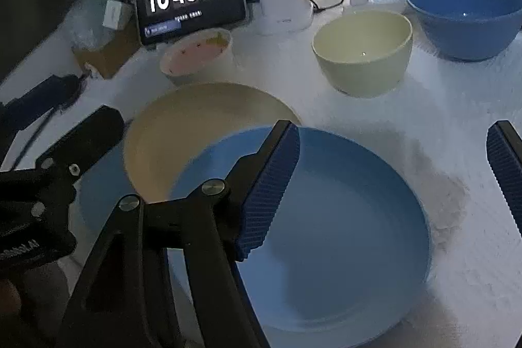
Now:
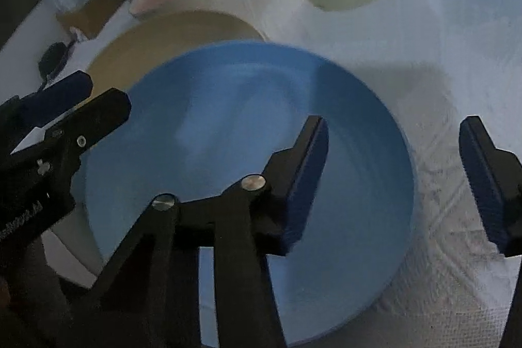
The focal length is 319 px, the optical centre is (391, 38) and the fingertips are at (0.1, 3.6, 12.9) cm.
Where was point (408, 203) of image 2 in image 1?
[426, 251]
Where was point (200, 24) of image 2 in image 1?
[231, 95]
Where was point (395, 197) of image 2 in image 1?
[414, 245]
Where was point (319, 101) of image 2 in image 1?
[351, 175]
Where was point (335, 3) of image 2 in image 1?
[357, 92]
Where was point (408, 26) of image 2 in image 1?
[419, 117]
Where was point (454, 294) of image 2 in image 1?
[457, 312]
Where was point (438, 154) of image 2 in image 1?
[444, 217]
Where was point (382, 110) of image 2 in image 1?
[402, 183]
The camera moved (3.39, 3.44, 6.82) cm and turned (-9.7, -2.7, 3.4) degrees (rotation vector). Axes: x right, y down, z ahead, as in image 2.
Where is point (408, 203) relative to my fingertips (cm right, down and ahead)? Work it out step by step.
Same point in image 1: (426, 251)
Lens distortion: too large to triangulate
Estimated depth ≈ 14.4 cm
Right of the camera ≈ 0.9 cm
Down from the camera ≈ 8.3 cm
From the fingertips = (right, down, depth) - fingertips = (0.9, 8.3, 14.4) - (0.1, 3.6, 12.9) = (0.8, 4.7, 1.5) cm
Between the fingers? no
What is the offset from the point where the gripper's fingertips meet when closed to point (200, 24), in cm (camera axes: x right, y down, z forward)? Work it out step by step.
Same point in image 1: (231, 95)
Lens distortion: too large to triangulate
Estimated depth ≈ 27.4 cm
Right of the camera ≈ -18.9 cm
Down from the camera ≈ -1.4 cm
From the fingertips = (right, down, depth) - fingertips = (-18.9, -1.4, 27.4) - (0.1, 3.6, 12.9) = (-19.0, -5.0, 14.5) cm
Between the fingers? no
